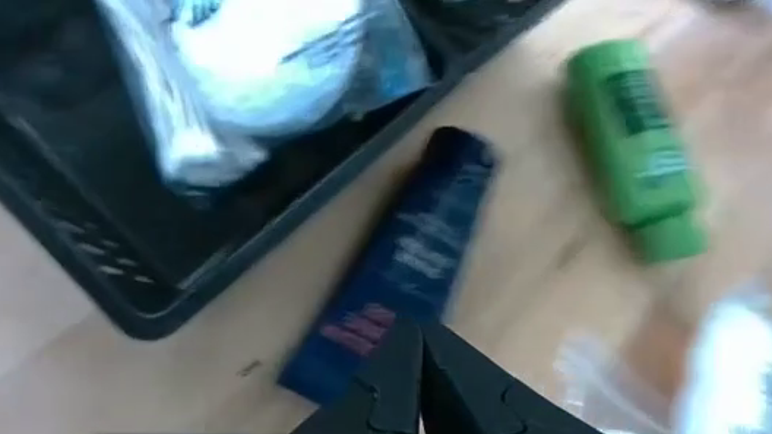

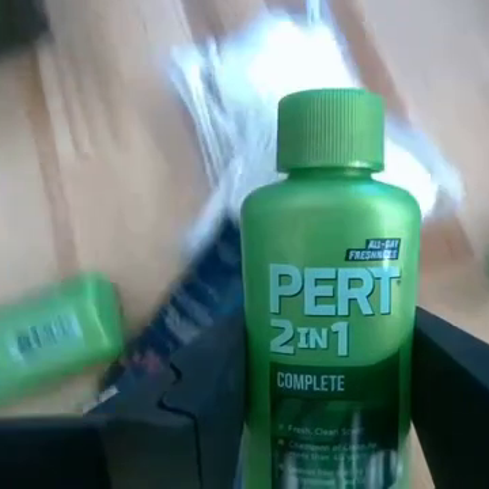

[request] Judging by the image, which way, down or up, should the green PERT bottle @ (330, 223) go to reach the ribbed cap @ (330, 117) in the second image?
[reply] up
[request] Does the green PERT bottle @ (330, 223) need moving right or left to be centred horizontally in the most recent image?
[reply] left
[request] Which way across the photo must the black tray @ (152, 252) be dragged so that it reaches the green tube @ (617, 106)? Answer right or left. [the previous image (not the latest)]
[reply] right
